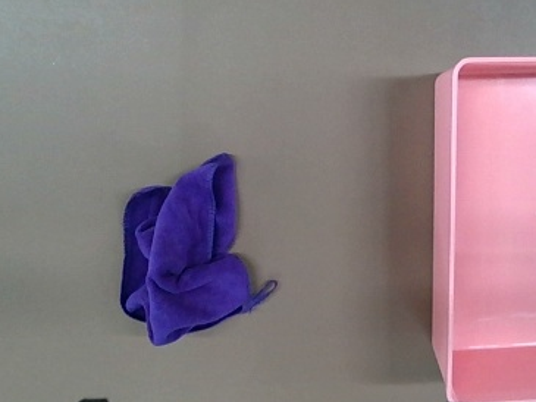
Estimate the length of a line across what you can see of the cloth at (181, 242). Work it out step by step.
Real size ~ 15.3 cm
Endpoints: (158, 184), (214, 325)
Size in the image = sqrt((214 - 158)**2 + (325 - 184)**2) = 152 px
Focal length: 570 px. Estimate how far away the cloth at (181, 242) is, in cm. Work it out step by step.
Distance from the camera = focal length * real size / size in the image = 570 * 15.3 / 152 = 57.4 cm
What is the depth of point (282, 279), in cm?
60.8
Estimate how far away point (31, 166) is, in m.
0.57
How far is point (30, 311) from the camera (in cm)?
60.2
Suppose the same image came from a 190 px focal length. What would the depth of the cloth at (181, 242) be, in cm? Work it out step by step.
Distance from the camera = focal length * real size / size in the image = 190 * 15.3 / 152 = 19.1 cm
